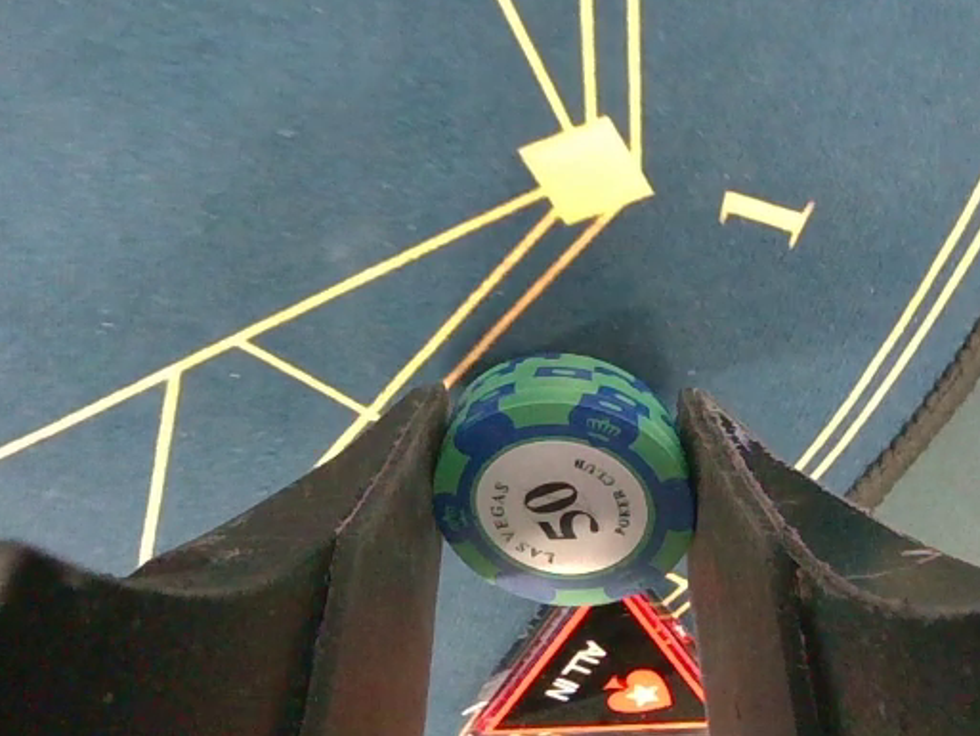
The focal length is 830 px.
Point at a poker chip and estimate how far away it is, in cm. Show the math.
Location: (560, 473)
Edges: (564, 354), (564, 605)
Size in pixels = 605 - 354 = 251 px
True size ≈ 4.0 cm
Distance = focal length · true size / size in pixels = 830 · 4.0 / 251 = 13.2 cm
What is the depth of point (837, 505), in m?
0.093
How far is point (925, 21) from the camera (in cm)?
13.2
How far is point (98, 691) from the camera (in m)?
0.043
